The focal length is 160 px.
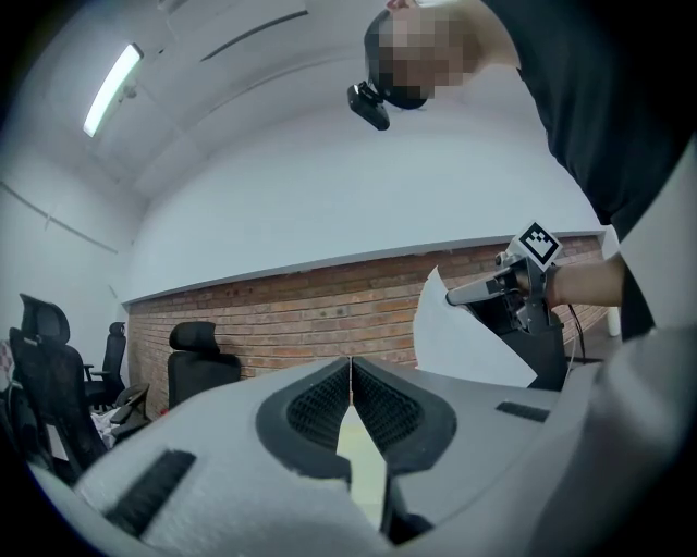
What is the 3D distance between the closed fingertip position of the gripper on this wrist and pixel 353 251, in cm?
63.4

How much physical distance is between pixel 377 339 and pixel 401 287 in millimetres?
278

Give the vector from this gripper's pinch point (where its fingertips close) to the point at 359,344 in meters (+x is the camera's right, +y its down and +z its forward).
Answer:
(0.043, 0.261, 0.629)

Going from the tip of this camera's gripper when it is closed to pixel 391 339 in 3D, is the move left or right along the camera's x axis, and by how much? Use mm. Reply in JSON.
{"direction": "right", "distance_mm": 189}

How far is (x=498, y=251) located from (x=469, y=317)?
2.931ft

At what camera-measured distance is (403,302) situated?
764mm

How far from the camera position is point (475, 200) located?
2.314 feet

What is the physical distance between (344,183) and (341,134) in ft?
1.982

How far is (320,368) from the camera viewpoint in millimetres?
89

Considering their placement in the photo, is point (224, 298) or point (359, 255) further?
point (224, 298)

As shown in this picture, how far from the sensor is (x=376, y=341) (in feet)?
2.402

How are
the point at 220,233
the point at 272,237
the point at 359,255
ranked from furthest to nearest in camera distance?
the point at 220,233
the point at 272,237
the point at 359,255

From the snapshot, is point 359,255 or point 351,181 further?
point 351,181

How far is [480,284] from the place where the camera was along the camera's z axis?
0.201 meters

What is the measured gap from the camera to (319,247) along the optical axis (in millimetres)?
754

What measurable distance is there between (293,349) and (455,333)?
2.544ft

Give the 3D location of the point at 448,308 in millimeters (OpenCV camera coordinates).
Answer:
(156, 49, 235)

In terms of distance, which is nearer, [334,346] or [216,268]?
[334,346]

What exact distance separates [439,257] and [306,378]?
0.891m

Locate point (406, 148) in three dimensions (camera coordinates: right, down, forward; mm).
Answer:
(378, -852, 883)

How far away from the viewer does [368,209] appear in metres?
0.775

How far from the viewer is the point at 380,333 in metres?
0.739

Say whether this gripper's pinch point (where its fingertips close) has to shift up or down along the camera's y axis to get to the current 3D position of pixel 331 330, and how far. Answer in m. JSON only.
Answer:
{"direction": "down", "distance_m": 0.204}

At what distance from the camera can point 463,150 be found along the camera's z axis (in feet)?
2.695

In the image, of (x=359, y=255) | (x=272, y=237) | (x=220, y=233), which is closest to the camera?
(x=359, y=255)

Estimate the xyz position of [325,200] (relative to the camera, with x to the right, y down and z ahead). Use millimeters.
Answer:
(-130, -418, 835)

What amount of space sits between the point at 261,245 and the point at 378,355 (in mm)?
816
